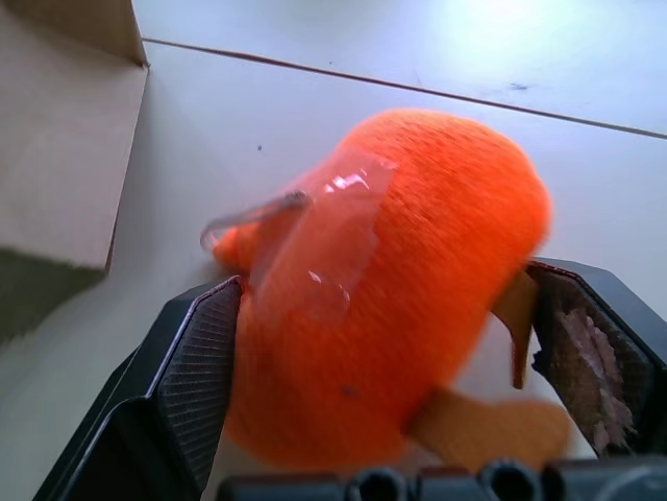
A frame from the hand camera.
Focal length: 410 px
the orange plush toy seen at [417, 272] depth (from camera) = 8.0 cm
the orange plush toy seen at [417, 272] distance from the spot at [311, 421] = 3.6 cm
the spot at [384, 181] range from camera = 8.9 cm
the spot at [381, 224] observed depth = 8.4 cm
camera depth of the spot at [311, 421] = 8.2 cm
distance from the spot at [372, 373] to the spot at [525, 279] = 4.0 cm
